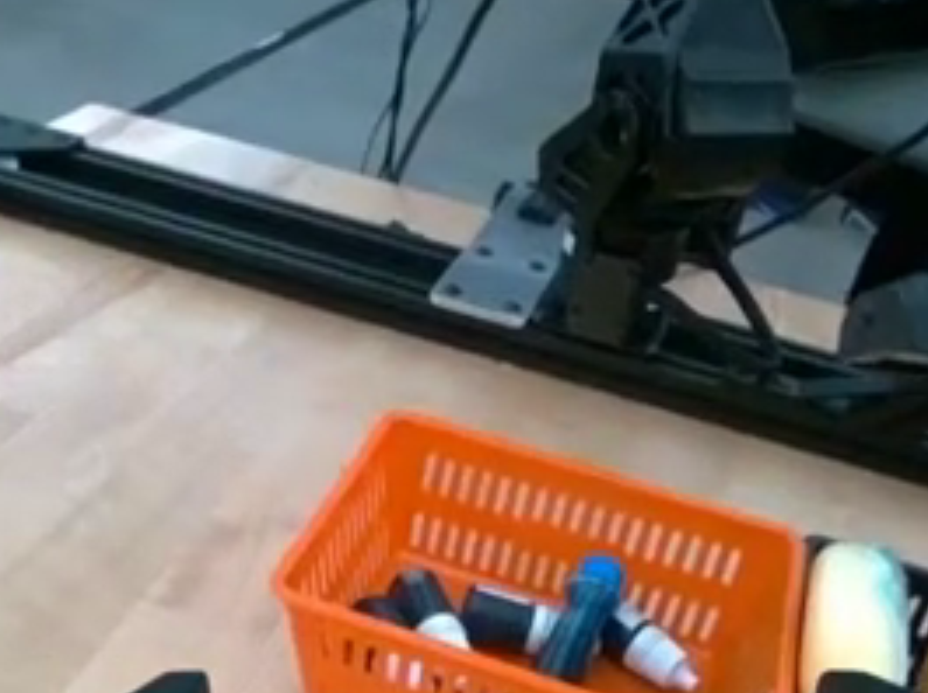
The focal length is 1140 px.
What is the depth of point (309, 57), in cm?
352.7
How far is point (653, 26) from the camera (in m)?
0.475
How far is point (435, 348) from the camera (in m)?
0.570
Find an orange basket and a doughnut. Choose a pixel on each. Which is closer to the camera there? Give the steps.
Orange basket: pixel (453, 502), depth ≈ 41.8 cm
Doughnut: pixel (859, 582), depth ≈ 33.1 cm
Compare the depths: 33.1 < 41.8
Answer: doughnut
